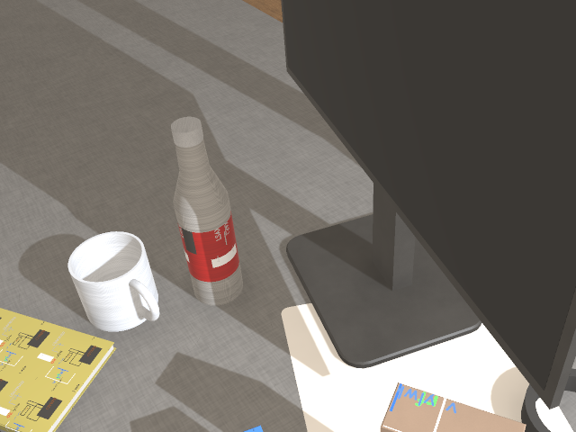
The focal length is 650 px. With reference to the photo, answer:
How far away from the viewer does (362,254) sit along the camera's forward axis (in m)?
0.798

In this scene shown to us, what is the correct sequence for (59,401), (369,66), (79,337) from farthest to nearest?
(79,337), (59,401), (369,66)

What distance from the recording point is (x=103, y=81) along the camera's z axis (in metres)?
1.229

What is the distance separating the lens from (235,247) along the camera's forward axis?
2.414 feet

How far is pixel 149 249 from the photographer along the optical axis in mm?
848

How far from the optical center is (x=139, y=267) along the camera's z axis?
2.341 ft

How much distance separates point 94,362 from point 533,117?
0.519m

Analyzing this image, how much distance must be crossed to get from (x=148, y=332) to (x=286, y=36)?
0.416 m

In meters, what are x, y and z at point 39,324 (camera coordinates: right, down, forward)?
(-0.287, 0.125, 0.746)

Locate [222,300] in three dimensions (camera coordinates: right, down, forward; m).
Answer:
(-0.077, 0.099, 0.759)

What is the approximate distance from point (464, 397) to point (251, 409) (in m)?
0.214

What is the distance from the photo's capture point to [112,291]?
70.3cm

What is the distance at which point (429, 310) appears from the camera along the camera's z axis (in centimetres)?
72.1

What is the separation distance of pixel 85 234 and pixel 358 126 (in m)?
0.423

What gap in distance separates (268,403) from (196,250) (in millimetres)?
180

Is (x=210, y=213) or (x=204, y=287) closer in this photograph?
(x=210, y=213)

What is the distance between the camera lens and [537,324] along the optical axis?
448 millimetres

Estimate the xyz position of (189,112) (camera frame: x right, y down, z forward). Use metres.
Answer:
(-0.170, -0.178, 1.114)

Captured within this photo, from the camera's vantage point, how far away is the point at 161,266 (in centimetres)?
82.1

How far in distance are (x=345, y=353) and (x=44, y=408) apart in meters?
0.313

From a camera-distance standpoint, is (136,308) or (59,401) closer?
(59,401)

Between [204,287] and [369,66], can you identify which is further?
[204,287]

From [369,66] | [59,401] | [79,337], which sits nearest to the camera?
[369,66]
